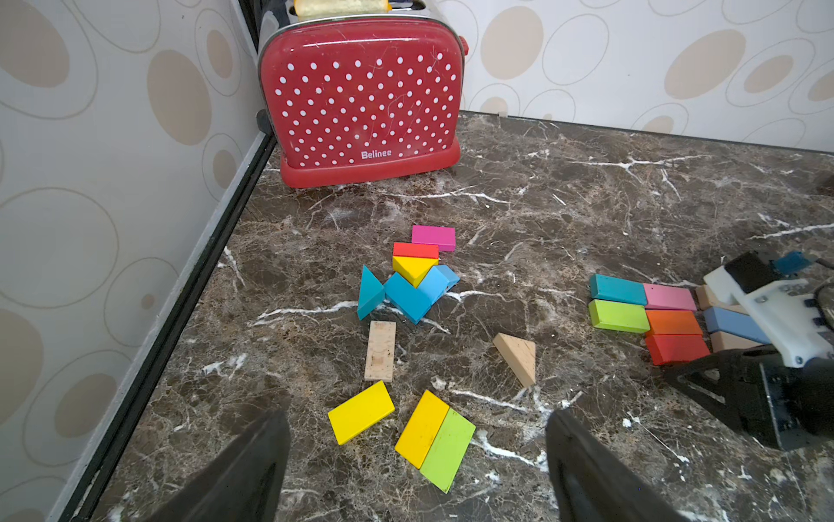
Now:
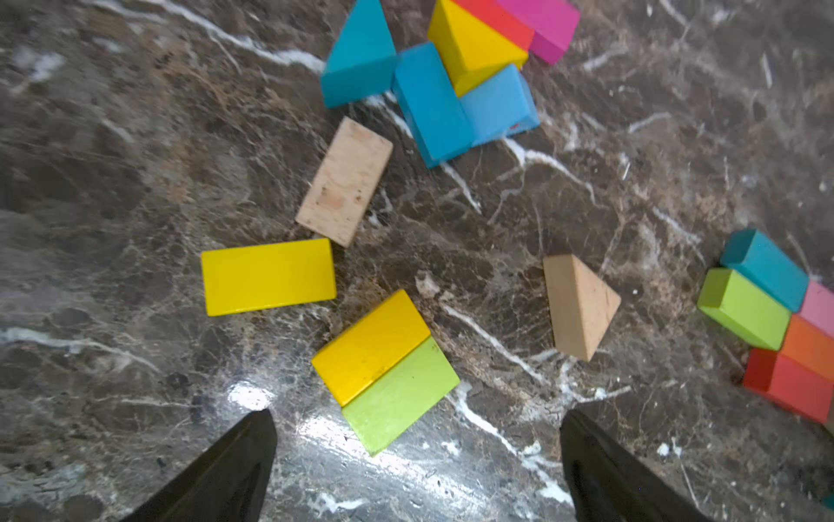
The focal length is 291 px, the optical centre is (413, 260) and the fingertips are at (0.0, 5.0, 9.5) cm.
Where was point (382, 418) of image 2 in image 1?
[442, 467]
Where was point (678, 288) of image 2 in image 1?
[576, 322]
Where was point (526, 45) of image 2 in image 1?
[436, 253]
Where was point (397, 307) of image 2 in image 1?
[427, 400]
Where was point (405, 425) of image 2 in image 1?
[456, 469]
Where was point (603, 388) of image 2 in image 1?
[565, 399]
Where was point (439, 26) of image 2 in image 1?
[397, 265]
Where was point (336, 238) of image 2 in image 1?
[386, 378]
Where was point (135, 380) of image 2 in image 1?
[308, 504]
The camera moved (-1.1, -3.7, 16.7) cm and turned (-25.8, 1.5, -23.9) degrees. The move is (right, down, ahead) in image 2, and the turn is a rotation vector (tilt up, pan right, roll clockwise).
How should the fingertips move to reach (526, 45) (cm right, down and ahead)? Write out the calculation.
Match in image 1: (436, 253)
Lens distortion: small, but non-square pixels can throw off triangulation
Estimated depth: about 17.8 cm
Right of the camera: about 6.9 cm
Down from the camera: about -12.4 cm
Offset = (right, down, depth) - fingertips = (6.9, -12.4, 17.8) - (0.0, 5.0, 9.5) = (6.9, -17.4, 8.3) cm
Between the fingers? no
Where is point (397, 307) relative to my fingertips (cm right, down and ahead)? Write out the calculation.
Match in image 1: (427, 400)
Lens distortion: small, but non-square pixels can throw off triangulation
Estimated depth: about 15.9 cm
Right of the camera: about -0.9 cm
Down from the camera: about 2.4 cm
Offset = (right, down, depth) - fingertips = (-0.9, 2.4, 15.9) - (0.0, 5.0, 9.5) = (-0.9, -2.6, 6.4) cm
Between the fingers? no
